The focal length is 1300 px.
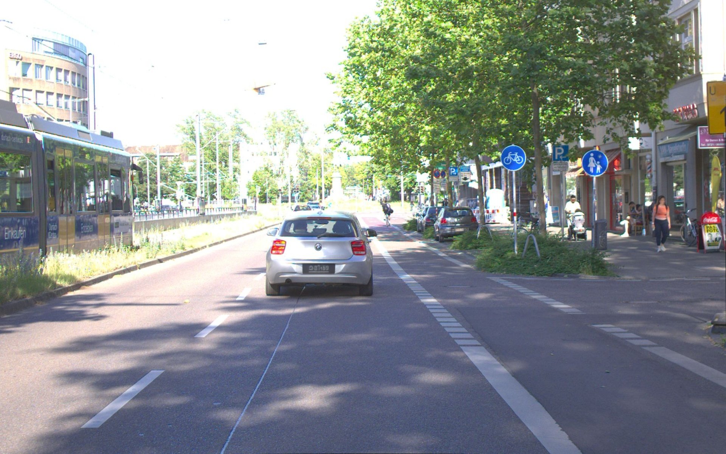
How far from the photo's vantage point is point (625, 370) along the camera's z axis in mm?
12020

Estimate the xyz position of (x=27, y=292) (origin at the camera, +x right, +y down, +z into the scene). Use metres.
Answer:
(-4.85, 1.01, 18.83)

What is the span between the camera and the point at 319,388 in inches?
418

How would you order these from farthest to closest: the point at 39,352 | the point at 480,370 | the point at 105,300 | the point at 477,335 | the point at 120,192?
1. the point at 120,192
2. the point at 105,300
3. the point at 477,335
4. the point at 39,352
5. the point at 480,370

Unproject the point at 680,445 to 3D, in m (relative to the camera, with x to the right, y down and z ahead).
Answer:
(2.04, 1.41, 8.28)

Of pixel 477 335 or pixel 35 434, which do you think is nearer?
pixel 35 434

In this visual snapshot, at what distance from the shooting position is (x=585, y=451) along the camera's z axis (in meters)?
7.95

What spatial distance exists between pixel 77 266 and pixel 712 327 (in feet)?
42.0

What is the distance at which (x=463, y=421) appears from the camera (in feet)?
29.7

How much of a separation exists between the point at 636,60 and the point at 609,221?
81.8ft

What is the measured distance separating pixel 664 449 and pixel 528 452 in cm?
88

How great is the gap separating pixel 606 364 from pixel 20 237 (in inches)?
582

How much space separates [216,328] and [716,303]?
343 inches

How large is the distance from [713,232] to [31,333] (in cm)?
2348

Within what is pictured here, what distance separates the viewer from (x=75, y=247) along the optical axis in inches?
1117

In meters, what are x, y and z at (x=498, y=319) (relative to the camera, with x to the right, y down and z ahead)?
(1.86, 1.30, 17.49)

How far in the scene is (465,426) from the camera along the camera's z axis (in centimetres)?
888

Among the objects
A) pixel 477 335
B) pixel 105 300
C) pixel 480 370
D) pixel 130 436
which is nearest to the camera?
pixel 130 436

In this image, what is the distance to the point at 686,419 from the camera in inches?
361

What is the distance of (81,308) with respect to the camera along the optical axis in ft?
62.9

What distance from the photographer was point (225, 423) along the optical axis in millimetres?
8848

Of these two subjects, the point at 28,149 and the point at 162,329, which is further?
the point at 28,149
